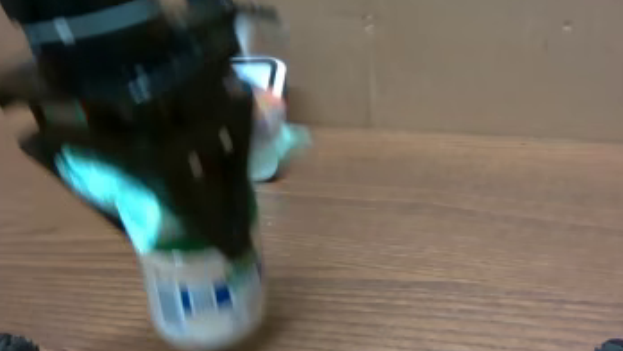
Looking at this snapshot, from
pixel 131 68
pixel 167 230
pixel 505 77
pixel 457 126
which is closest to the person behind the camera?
pixel 131 68

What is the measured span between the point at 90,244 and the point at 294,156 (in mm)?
218

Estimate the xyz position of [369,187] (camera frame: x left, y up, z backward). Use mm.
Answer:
(-53, -10, -532)

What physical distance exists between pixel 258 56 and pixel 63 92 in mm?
453

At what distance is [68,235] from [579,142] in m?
0.492

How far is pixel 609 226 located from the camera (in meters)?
0.448

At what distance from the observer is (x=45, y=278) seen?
0.443 metres

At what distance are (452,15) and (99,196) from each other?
433mm

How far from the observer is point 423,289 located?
0.400 m

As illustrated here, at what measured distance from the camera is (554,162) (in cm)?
54.8

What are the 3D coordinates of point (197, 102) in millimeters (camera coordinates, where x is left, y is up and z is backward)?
(45, 29, -228)

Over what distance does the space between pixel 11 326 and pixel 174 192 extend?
0.239 m

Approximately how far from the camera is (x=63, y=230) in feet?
1.650

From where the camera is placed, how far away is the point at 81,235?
0.495 m

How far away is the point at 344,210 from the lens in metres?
0.499

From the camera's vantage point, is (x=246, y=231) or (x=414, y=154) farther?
(x=414, y=154)

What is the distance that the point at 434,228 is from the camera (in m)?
0.464

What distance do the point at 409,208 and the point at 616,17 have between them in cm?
26.3

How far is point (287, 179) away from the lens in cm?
55.8

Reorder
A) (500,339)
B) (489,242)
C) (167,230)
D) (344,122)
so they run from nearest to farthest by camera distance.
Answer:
1. (167,230)
2. (500,339)
3. (489,242)
4. (344,122)

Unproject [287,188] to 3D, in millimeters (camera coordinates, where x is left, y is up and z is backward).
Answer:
(22, -12, -540)

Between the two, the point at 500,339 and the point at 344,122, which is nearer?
the point at 500,339

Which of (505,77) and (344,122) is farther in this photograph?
(344,122)
